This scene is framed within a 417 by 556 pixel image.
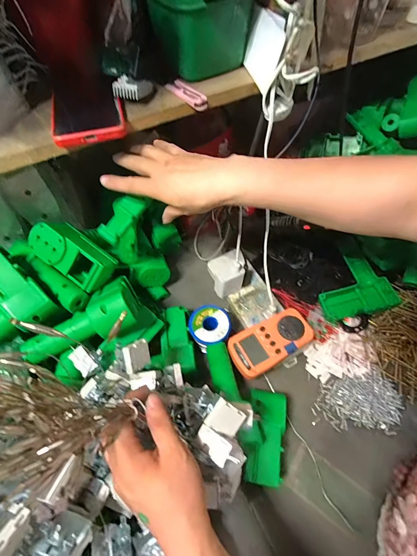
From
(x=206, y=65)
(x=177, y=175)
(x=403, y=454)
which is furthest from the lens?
(x=403, y=454)

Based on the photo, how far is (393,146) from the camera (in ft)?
1.850

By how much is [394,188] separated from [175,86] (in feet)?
0.933

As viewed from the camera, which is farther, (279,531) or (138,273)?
(138,273)

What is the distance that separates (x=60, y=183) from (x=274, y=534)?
24.51 inches

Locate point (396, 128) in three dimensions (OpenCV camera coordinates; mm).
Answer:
(363, -288, 560)

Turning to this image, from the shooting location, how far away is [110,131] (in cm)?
31.2

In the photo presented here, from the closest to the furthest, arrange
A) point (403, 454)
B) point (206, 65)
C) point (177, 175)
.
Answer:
point (177, 175) → point (206, 65) → point (403, 454)

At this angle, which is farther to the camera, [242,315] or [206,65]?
[242,315]

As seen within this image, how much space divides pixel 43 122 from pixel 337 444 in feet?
1.900

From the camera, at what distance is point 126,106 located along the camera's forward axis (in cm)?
34.7

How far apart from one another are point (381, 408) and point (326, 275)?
23.0cm

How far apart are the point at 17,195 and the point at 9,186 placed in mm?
16

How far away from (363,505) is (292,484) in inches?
3.63

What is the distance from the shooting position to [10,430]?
0.526ft

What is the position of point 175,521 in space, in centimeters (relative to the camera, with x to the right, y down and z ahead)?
(-2.5, 18.4, 22.0)

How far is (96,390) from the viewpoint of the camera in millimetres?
349

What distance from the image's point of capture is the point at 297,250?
22.89 inches

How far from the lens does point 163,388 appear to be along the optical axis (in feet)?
1.140

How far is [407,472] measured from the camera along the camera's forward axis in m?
0.365

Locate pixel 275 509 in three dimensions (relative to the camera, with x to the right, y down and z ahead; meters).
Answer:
(0.091, 0.313, 0.393)

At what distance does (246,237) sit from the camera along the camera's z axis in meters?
0.609

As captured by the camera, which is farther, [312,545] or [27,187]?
[27,187]
